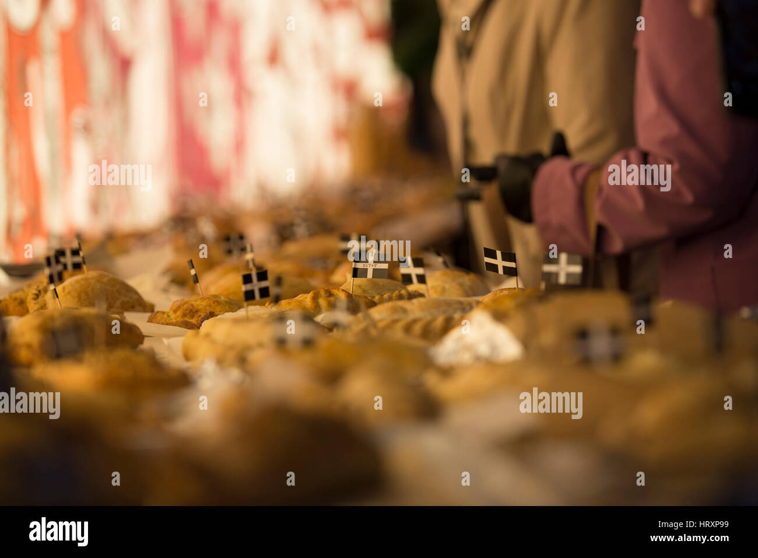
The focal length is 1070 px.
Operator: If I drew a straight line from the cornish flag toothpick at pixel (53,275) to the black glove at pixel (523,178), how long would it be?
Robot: 71.3 cm
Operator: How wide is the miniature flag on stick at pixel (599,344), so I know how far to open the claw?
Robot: 3.9 cm
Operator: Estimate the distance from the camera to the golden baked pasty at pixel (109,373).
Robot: 89.3 cm
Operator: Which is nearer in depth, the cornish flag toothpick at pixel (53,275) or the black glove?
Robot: the cornish flag toothpick
